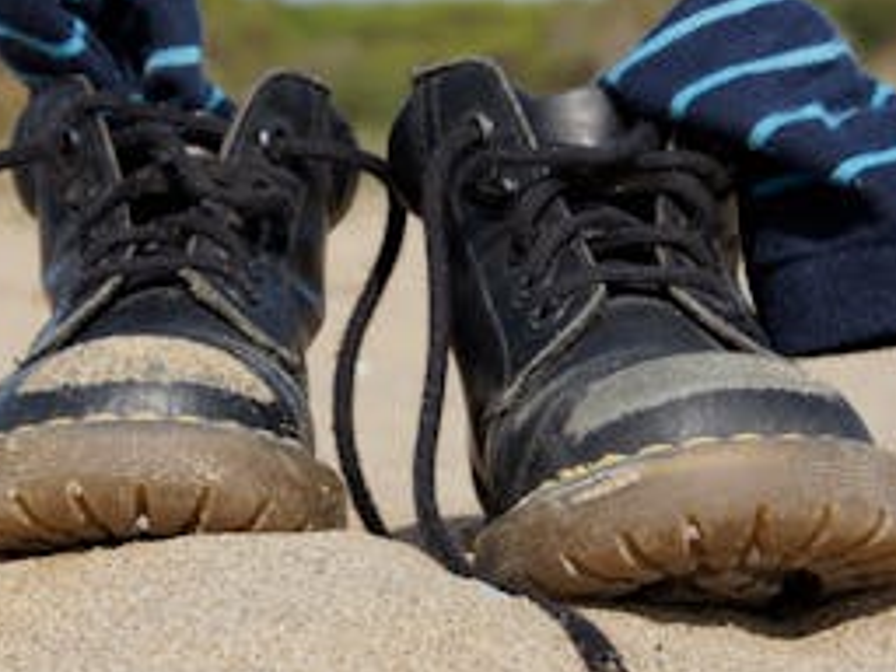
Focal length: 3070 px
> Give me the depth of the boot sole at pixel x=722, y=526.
69.4 centimeters
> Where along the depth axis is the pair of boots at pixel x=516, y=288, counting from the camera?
79.2 centimeters
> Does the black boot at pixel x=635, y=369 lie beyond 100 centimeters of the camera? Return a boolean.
False
